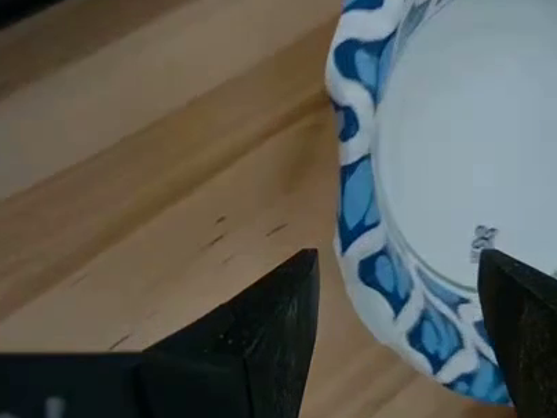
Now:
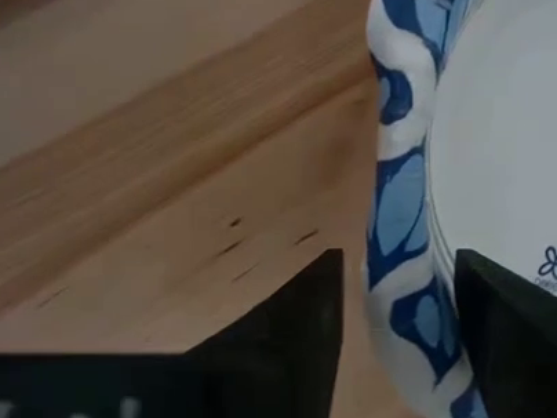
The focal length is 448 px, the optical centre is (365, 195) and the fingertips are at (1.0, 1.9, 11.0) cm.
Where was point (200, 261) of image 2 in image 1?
[194, 251]
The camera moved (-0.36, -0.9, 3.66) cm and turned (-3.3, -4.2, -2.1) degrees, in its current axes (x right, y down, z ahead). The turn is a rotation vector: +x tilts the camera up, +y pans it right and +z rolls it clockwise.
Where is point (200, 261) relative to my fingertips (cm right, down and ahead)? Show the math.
In image 1: (194, 251)
Lens distortion: small
Without the rotation = (194, 251) rotated by (3.3, 4.2, 2.1) degrees = (230, 218)
Parallax in y = 218 - 261 = -43 px
Pixels from centre = 218 - 195 = 23 px
Depth = (focal length * move down - pixels from centre * move ahead) / parallax = (448 * (-0.9) - 23 * 3.66) / (-43) = (-403.2 - 84.18) / (-43) = -487.38 / (-43) = 11.3 cm
Right of the camera = (x - centre x) * depth / focal length = (200 - 365) * 11.3 / 448 = -4.2 cm
Down from the camera = (y - centre y) * depth / focal length = (261 - 195) * 11.3 / 448 = 1.7 cm
From the fingertips = (right, down, depth) - fingertips = (-4.2, 1.7, 11.3) - (1.0, 1.9, 11.0) = (-5.2, -0.2, 0.3) cm
If I closed now, would that point be between the fingertips? no
